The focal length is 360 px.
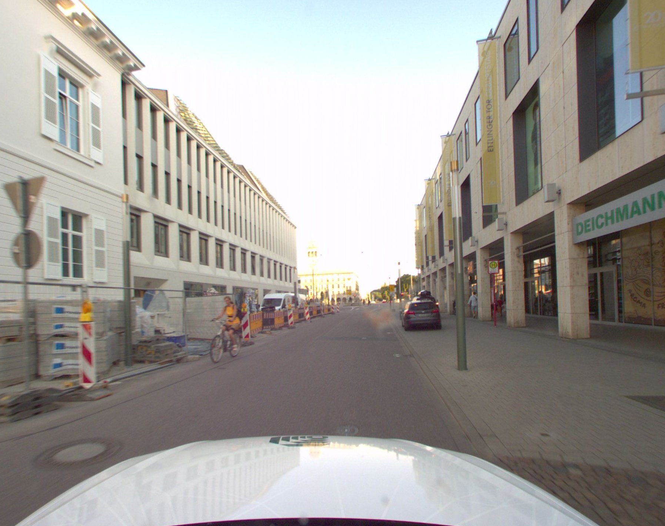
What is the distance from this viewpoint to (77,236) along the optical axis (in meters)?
13.5

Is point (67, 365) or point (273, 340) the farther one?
point (273, 340)

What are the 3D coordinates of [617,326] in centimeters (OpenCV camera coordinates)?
(1112, 254, 1536)

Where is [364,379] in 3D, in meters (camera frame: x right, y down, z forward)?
(0.59, 2.27, 6.99)

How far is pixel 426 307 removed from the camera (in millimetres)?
17964

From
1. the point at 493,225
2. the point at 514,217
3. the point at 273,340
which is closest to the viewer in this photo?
the point at 273,340

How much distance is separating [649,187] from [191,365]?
11.4 metres

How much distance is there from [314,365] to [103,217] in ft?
40.0

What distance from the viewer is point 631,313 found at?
14.7 metres

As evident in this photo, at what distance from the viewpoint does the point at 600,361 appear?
815 centimetres

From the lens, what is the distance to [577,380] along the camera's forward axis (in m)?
6.49

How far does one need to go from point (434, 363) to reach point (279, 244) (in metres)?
37.6

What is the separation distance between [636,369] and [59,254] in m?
16.6

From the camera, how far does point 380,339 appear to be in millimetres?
14545

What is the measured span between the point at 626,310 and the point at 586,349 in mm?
6984

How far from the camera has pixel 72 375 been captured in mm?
7247

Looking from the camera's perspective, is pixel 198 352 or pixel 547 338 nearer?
pixel 198 352

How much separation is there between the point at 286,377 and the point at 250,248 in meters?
28.4

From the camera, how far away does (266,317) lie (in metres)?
19.0

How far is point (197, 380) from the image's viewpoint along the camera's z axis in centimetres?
653

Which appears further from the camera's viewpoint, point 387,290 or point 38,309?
point 387,290

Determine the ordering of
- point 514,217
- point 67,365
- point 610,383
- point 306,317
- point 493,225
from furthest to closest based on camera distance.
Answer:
1. point 306,317
2. point 493,225
3. point 514,217
4. point 67,365
5. point 610,383

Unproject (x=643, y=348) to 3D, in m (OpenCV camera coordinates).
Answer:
(7.55, 2.13, 9.58)
